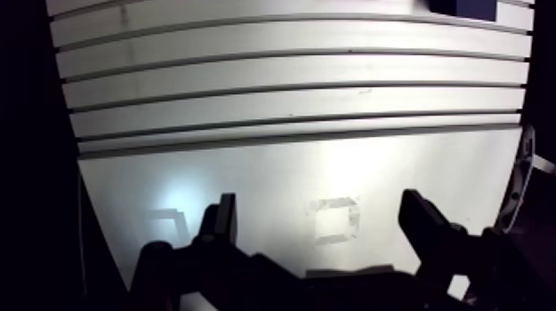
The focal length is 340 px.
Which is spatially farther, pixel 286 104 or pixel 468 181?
pixel 468 181

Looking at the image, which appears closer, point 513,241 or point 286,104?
point 286,104

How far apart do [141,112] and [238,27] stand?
188mm

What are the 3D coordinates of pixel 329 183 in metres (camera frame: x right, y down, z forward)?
(0.083, 0.045, 0.544)

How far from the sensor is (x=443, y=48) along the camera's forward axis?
468 mm

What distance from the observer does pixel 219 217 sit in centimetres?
13.9

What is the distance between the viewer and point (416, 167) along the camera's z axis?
1.799 ft

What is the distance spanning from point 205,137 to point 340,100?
20.8 cm

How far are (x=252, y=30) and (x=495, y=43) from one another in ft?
1.327

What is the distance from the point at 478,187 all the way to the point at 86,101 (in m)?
0.707

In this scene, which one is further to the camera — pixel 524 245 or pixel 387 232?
pixel 524 245

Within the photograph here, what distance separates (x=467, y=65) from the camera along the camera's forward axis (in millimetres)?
483

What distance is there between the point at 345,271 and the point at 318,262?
0.065m

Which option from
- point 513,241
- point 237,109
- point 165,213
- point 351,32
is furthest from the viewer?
point 513,241

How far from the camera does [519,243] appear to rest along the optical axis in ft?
7.019

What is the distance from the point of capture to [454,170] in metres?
0.558

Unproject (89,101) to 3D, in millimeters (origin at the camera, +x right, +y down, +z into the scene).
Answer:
(-284, -83, 456)

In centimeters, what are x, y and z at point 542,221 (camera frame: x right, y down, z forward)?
(210.4, 50.9, 206.8)

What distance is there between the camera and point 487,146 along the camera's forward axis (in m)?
0.542

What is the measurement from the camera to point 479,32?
458mm

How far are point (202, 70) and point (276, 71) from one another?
0.103 metres

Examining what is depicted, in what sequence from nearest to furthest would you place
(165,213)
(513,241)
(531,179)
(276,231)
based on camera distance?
(165,213) → (276,231) → (531,179) → (513,241)

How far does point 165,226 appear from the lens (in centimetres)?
55.1
